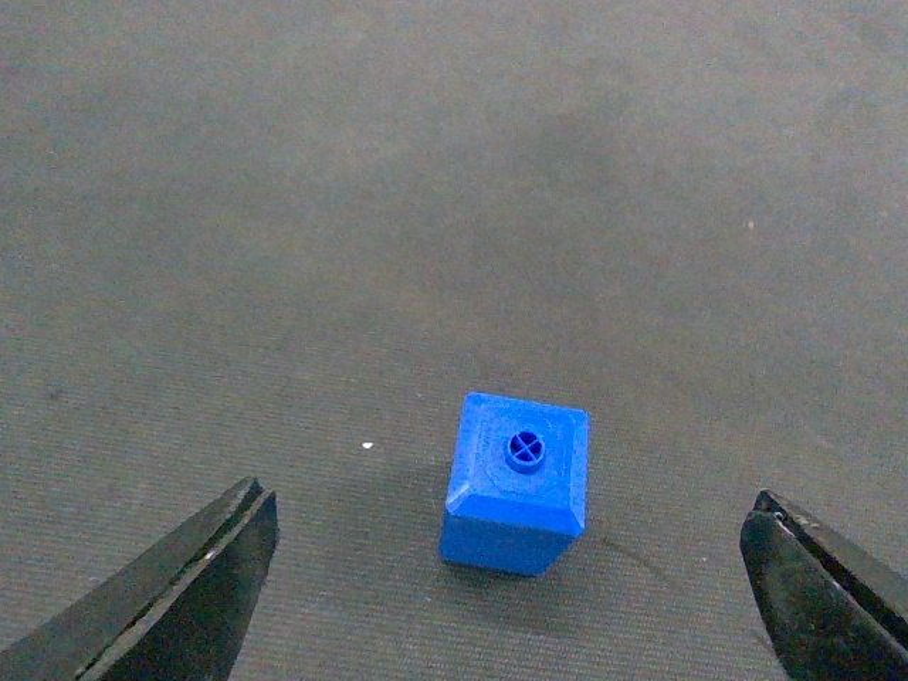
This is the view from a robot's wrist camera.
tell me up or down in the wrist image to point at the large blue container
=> down
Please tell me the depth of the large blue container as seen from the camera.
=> 17.9 cm
